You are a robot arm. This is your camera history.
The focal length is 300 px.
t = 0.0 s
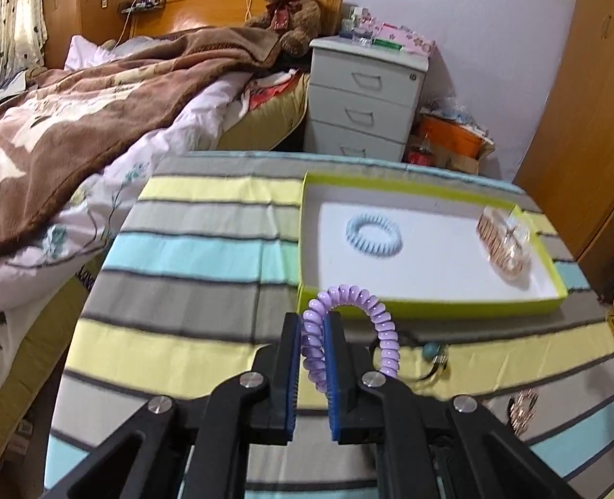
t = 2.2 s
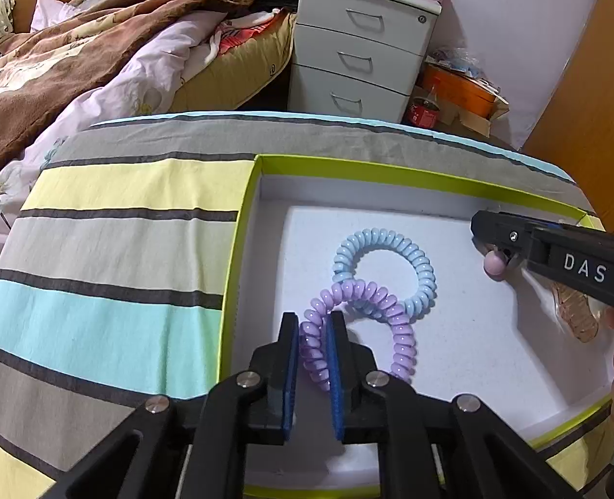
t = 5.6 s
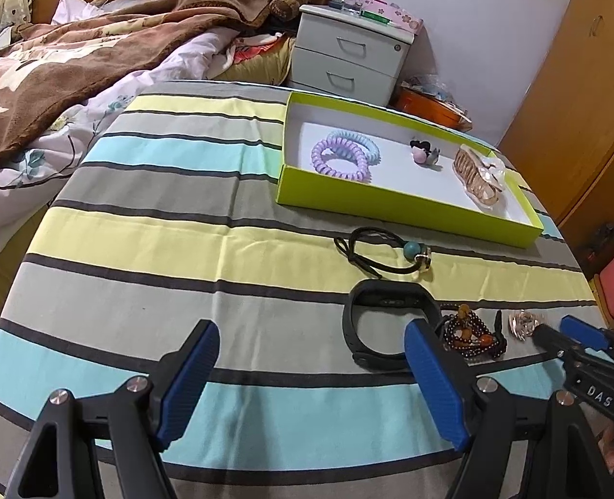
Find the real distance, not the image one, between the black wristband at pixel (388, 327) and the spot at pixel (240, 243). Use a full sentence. The 3D distance between the black wristband at pixel (388, 327) and the spot at pixel (240, 243) comes to 10.6 centimeters.
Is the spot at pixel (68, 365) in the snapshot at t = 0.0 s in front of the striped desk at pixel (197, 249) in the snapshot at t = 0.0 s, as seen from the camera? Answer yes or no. yes
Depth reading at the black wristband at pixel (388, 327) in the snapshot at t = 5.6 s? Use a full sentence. The range from the camera to the black wristband at pixel (388, 327) in the snapshot at t = 5.6 s is 17.4 centimeters.
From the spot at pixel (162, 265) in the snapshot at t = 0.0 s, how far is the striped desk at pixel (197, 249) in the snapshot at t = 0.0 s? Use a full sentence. Measured point to point, the spot at pixel (162, 265) in the snapshot at t = 0.0 s and the striped desk at pixel (197, 249) in the snapshot at t = 0.0 s are 3.6 centimeters apart.
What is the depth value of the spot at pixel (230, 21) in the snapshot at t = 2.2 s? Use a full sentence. The scene depth at the spot at pixel (230, 21) in the snapshot at t = 2.2 s is 60.7 centimeters.
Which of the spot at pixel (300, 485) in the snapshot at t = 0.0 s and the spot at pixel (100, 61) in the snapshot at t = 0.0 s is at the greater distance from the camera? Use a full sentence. Between the spot at pixel (300, 485) in the snapshot at t = 0.0 s and the spot at pixel (100, 61) in the snapshot at t = 0.0 s, the more distant from the lens is the spot at pixel (100, 61) in the snapshot at t = 0.0 s.
